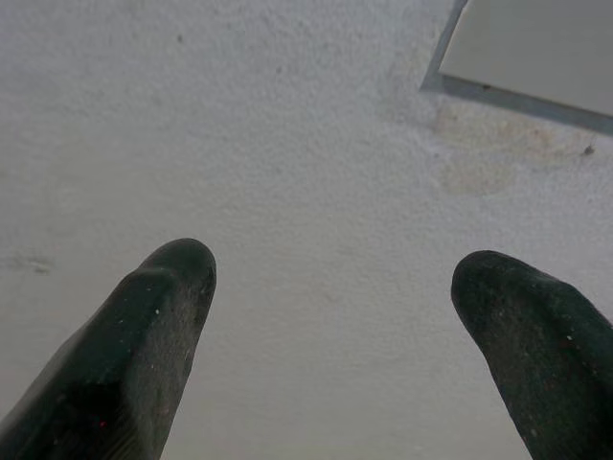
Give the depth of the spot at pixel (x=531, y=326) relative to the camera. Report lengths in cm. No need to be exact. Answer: approximately 7 centimetres
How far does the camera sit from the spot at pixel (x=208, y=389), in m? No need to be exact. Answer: approximately 0.29 metres
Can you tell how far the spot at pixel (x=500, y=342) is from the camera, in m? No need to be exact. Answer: approximately 0.08 metres
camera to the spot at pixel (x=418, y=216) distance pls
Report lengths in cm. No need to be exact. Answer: approximately 21 centimetres
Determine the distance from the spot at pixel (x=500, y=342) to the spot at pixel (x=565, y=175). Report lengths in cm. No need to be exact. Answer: approximately 15 centimetres
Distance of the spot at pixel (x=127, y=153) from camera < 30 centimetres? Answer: yes
